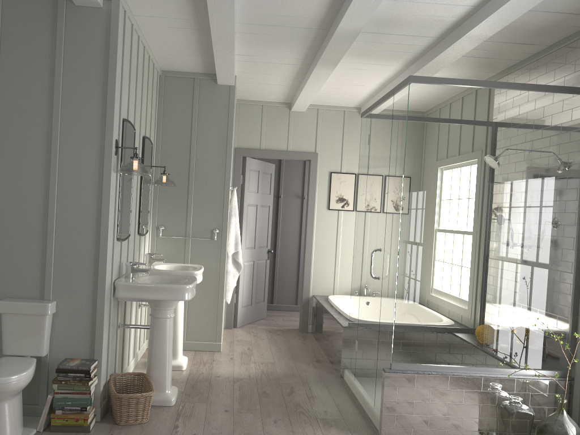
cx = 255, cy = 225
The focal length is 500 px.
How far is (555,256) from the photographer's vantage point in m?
3.29

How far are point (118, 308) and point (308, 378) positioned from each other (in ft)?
5.90

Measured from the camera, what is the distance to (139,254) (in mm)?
4386

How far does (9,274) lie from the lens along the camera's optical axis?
3234 millimetres

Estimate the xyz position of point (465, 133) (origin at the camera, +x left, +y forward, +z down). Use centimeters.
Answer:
(-136, 324, -59)

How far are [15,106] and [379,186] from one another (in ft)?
8.44

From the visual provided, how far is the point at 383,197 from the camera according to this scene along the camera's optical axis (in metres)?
3.65

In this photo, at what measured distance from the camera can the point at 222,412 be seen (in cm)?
354

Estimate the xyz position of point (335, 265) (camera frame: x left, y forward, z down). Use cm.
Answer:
(-99, 613, 49)

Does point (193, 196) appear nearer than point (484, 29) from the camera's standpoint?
No

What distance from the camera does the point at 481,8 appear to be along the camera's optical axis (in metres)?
3.12

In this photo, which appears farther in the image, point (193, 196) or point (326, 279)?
point (326, 279)

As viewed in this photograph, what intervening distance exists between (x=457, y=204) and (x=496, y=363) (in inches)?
42.7

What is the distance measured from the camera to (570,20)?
127 inches

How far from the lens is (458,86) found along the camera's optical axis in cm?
323

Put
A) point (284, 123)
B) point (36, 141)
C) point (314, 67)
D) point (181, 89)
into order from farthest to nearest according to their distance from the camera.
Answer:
point (284, 123)
point (181, 89)
point (314, 67)
point (36, 141)

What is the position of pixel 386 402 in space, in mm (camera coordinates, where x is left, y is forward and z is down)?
(-842, 3222, 1143)

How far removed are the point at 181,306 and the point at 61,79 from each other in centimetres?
216

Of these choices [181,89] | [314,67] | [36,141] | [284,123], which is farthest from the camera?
[284,123]

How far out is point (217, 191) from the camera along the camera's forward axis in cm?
504

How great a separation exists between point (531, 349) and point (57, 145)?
3364mm

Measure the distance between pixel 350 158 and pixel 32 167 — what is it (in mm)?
3914

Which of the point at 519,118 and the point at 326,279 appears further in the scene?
the point at 326,279
